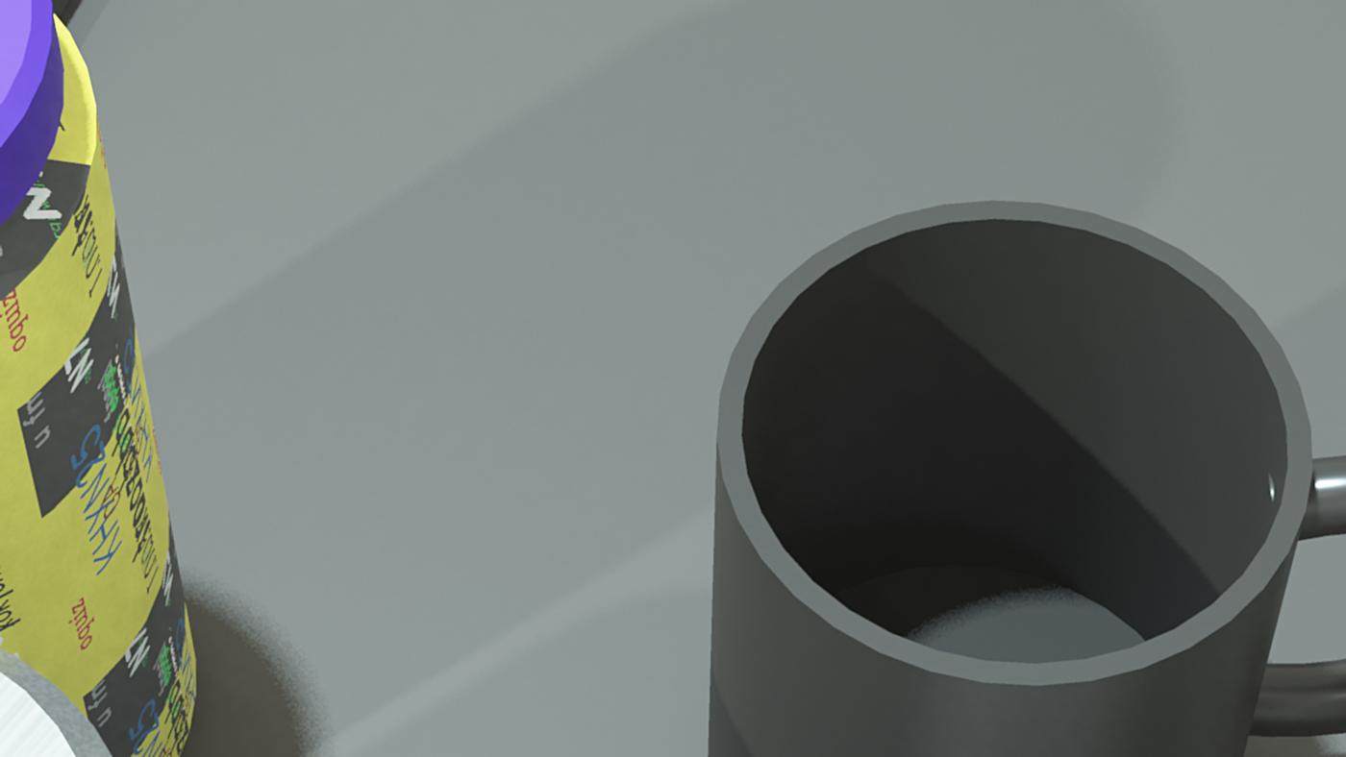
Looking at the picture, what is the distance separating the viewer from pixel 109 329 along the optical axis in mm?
445

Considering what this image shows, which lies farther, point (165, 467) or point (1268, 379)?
point (165, 467)

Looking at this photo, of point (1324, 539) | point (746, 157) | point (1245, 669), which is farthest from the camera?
point (746, 157)

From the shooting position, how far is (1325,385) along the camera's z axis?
0.565 meters

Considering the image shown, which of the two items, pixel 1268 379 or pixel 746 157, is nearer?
pixel 1268 379

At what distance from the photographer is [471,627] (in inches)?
21.20

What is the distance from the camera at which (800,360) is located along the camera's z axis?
48.1cm

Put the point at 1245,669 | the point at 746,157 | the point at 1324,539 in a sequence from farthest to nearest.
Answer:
the point at 746,157 → the point at 1324,539 → the point at 1245,669

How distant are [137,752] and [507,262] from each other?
11.2 cm

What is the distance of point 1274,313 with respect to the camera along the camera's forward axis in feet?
1.880

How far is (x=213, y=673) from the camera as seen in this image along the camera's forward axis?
534 mm

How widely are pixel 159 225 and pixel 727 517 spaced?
15.9 centimetres

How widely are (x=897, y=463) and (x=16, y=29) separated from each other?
0.156 metres

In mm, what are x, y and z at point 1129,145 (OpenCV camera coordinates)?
(72, -37, 593)

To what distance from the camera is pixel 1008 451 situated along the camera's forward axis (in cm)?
51.7

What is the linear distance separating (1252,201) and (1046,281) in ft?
0.362

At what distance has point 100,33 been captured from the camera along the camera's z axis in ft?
1.986

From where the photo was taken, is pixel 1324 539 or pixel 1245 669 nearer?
pixel 1245 669

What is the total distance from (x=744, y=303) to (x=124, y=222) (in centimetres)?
9.7

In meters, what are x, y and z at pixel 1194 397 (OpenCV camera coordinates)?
(0.068, 0.002, 0.486)

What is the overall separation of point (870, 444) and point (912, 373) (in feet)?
0.048

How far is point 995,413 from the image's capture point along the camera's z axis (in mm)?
510

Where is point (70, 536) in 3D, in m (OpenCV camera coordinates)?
(-0.073, 0.019, 0.456)
